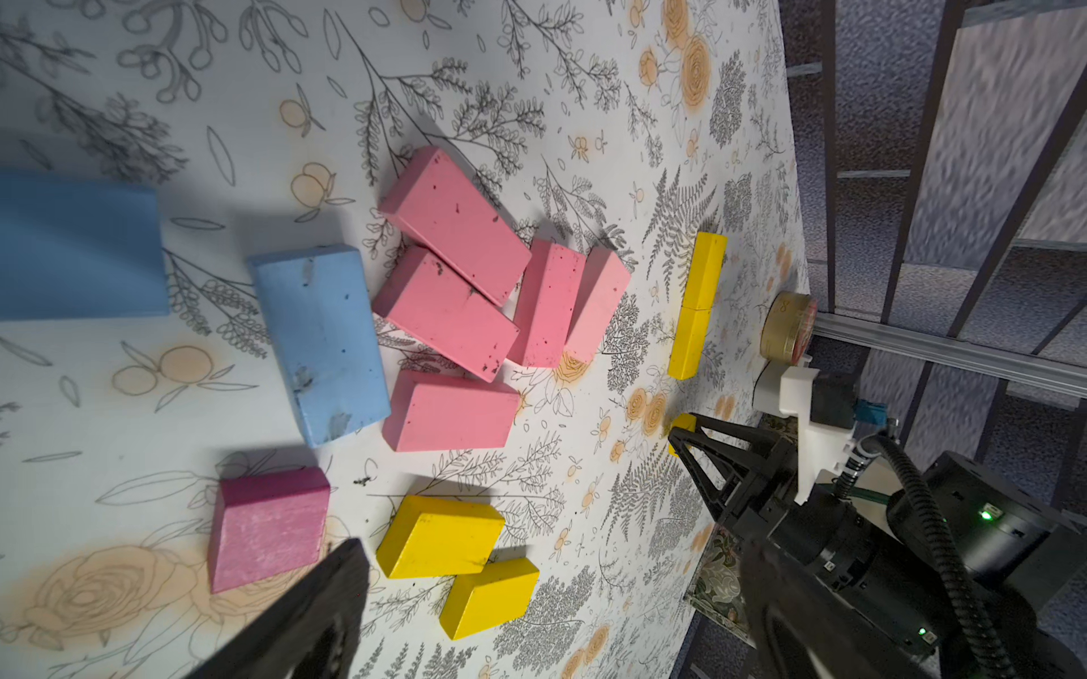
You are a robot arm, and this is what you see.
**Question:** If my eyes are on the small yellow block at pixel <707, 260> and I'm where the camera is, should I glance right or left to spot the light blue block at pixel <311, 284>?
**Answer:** left

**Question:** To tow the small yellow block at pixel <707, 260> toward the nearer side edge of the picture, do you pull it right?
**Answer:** yes

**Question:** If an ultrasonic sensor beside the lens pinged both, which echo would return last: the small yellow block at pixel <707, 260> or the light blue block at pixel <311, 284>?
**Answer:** the small yellow block

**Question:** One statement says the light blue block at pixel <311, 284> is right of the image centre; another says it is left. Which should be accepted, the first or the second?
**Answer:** the second

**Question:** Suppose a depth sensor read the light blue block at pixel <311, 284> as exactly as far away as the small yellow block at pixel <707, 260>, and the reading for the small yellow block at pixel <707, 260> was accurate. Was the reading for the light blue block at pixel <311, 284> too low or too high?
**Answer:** too high

